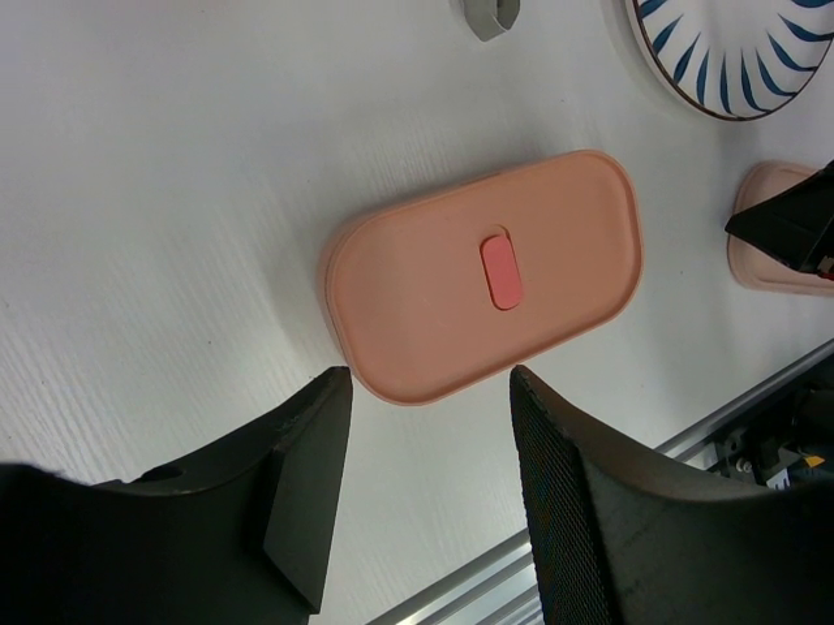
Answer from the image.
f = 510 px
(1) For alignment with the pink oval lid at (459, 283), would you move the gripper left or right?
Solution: right
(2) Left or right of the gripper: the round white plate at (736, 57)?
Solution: right
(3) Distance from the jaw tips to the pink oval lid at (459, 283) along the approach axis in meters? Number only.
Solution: 0.103
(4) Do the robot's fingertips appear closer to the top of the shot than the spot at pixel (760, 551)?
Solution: yes
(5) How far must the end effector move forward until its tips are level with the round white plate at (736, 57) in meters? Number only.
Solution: 0.295
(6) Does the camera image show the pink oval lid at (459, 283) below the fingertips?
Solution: no
